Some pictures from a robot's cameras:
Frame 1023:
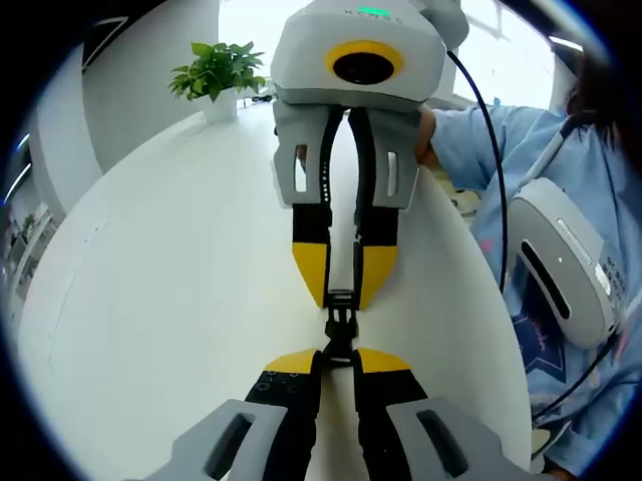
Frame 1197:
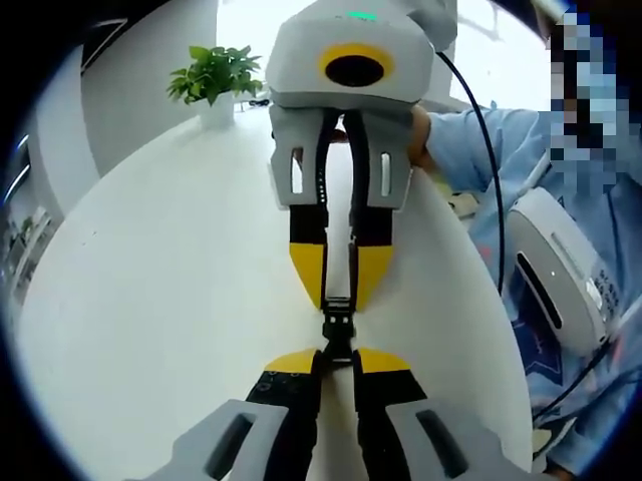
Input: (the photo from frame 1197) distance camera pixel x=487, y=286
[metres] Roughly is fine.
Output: 0.17
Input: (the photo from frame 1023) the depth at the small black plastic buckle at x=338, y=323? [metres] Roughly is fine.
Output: 0.14
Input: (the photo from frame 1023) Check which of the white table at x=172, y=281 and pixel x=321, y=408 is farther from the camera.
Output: white table at x=172, y=281
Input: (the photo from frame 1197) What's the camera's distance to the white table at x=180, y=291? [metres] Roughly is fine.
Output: 0.16
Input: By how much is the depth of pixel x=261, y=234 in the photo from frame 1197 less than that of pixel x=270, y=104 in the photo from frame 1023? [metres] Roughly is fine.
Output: 0.60
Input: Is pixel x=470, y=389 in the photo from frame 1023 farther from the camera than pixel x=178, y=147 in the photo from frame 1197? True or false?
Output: False
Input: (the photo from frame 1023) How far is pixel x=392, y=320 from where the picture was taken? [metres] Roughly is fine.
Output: 0.14
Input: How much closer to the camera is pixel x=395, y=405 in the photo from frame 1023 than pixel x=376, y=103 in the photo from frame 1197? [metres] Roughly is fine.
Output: 0.03
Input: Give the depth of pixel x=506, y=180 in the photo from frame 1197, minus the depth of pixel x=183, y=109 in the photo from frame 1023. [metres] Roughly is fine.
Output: -1.21
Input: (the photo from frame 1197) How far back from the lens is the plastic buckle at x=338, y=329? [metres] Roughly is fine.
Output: 0.14
